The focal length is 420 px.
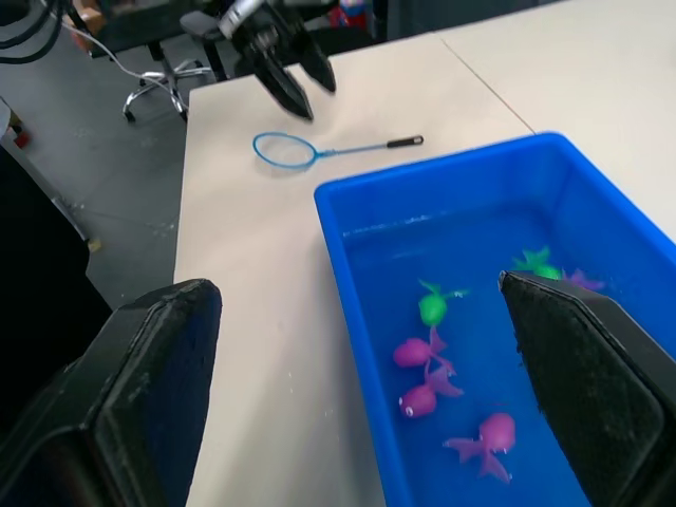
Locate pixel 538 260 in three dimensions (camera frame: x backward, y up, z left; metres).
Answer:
(-0.312, -0.007, -0.152)

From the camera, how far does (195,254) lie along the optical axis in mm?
385

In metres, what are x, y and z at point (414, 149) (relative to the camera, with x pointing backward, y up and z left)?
(-0.445, 0.109, -0.082)

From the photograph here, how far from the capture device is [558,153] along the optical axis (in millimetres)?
298

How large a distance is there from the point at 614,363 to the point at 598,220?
10.19 inches

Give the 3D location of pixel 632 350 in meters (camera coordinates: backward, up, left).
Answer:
(-0.060, -0.015, -0.044)

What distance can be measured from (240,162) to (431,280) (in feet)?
0.885

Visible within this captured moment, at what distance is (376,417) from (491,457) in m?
0.079

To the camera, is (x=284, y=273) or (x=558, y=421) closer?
(x=558, y=421)

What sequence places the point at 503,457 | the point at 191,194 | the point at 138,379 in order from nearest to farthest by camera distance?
the point at 138,379 < the point at 503,457 < the point at 191,194

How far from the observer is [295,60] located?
0.378 meters

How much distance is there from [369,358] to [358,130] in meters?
0.334

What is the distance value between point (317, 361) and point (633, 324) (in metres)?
0.240

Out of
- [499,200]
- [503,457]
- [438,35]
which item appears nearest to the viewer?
[503,457]

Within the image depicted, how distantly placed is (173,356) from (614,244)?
0.942 ft

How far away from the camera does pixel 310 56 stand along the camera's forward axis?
374 millimetres

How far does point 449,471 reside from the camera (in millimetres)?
221

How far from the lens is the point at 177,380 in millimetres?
68

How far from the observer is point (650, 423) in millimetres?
56

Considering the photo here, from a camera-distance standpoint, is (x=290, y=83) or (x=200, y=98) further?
(x=200, y=98)

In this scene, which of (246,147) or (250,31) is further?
(246,147)

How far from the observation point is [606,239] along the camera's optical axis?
273mm

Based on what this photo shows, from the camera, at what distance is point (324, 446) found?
0.826ft
